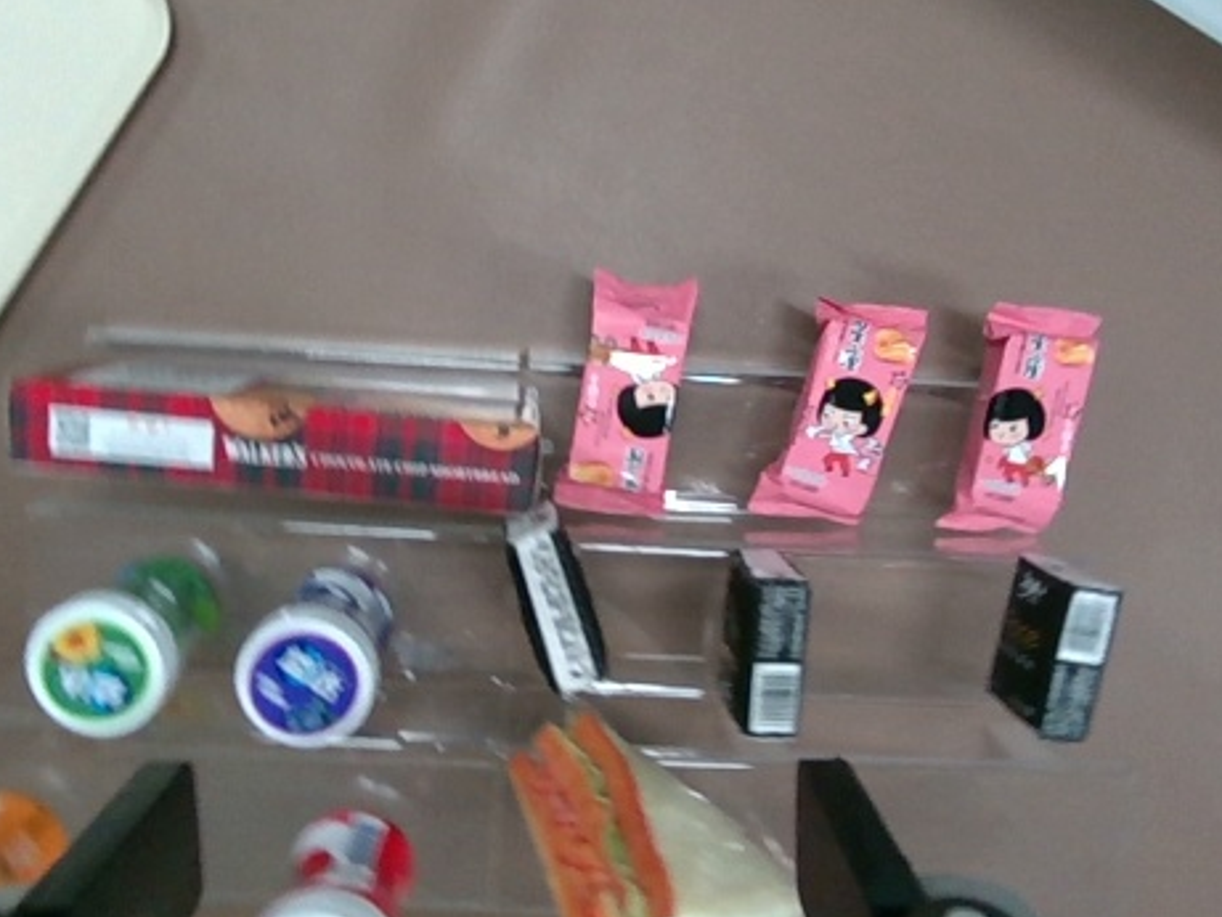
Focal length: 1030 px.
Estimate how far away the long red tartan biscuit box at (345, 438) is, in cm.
45.8
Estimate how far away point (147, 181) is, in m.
0.550
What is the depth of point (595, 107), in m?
0.558
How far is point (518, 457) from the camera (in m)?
0.463
